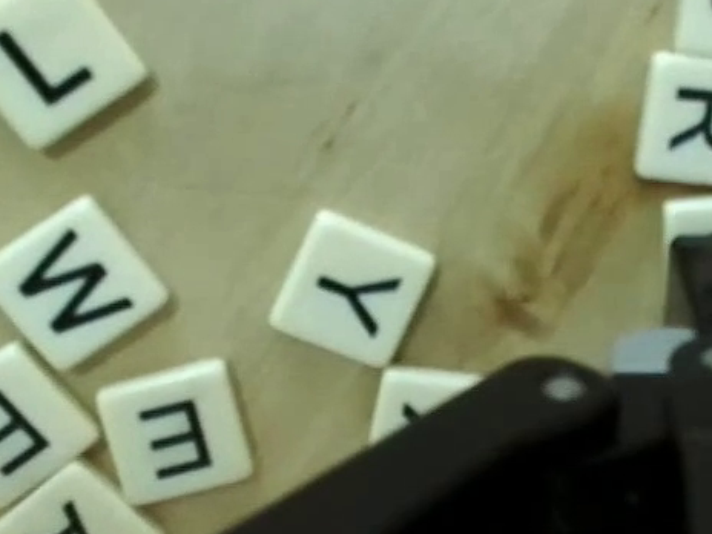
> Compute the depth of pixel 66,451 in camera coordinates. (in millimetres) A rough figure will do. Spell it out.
One hundred seventy-one millimetres
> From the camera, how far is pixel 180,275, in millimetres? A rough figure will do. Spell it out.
One hundred sixty-eight millimetres
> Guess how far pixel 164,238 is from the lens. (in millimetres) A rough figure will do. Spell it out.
One hundred sixty-six millimetres
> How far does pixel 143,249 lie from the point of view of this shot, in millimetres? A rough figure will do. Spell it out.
One hundred sixty-seven millimetres
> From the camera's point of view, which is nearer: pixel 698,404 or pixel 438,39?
Pixel 698,404
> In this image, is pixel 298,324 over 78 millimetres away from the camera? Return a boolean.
True
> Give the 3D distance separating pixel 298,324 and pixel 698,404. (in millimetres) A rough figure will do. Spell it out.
Sixty-eight millimetres
